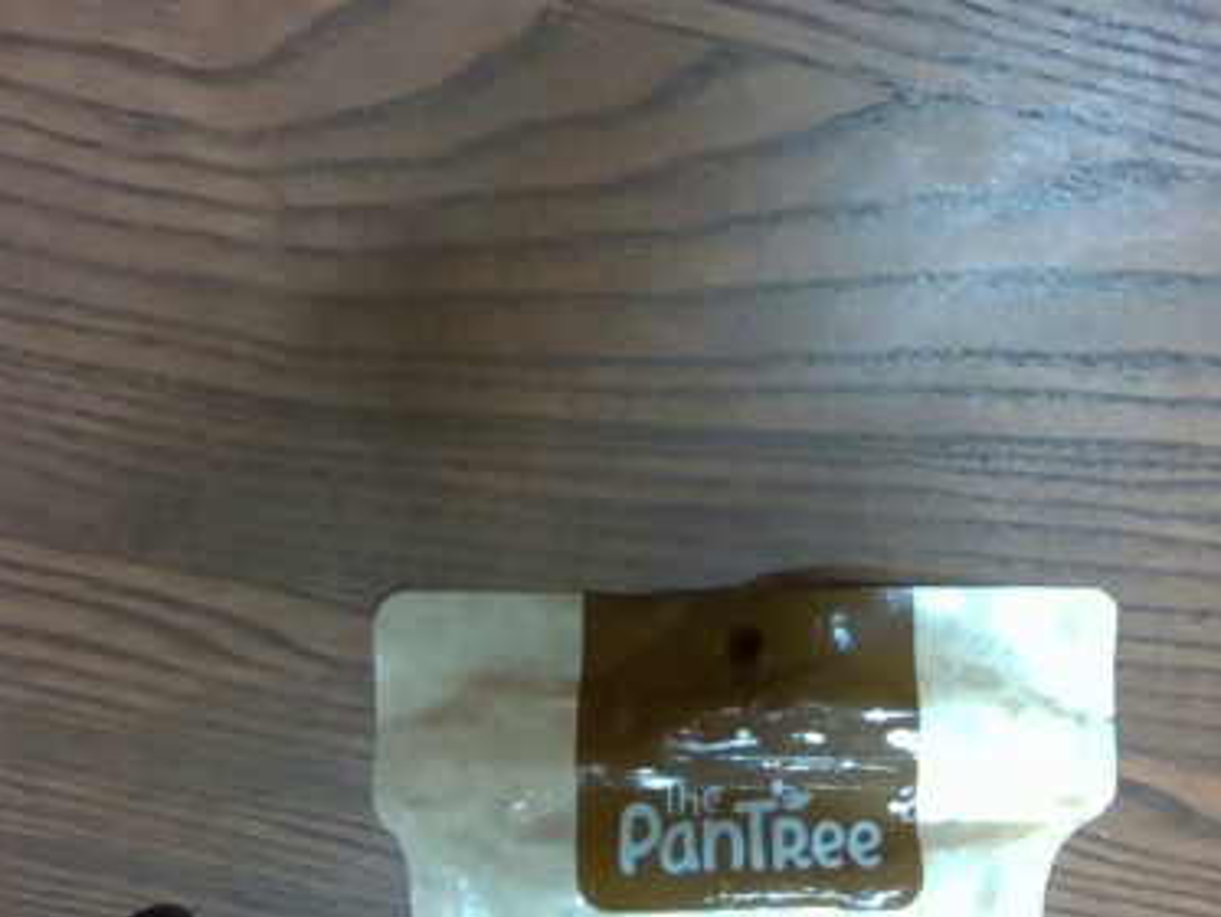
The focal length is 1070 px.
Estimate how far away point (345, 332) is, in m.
0.21
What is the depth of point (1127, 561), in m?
0.22
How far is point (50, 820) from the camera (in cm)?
24.1
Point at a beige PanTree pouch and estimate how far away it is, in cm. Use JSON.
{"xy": [738, 790], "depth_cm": 21.5}
